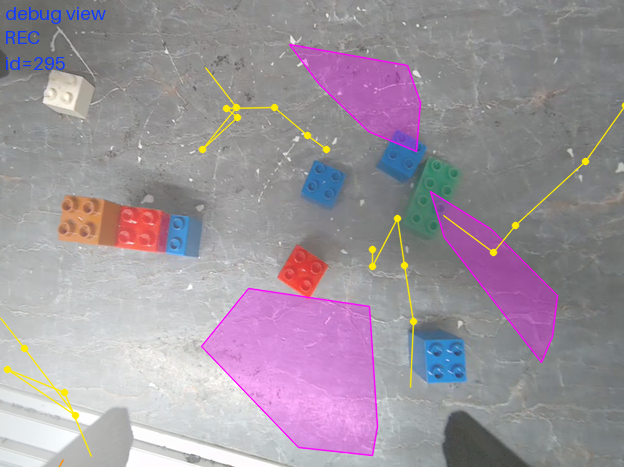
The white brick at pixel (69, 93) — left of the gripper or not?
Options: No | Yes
Yes

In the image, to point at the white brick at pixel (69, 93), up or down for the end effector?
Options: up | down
up

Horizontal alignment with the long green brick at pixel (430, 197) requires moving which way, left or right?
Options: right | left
right

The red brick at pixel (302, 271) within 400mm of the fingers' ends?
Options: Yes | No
Yes

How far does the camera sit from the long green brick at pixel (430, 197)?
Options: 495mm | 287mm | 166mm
287mm

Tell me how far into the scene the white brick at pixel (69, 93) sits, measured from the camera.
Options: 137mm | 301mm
301mm

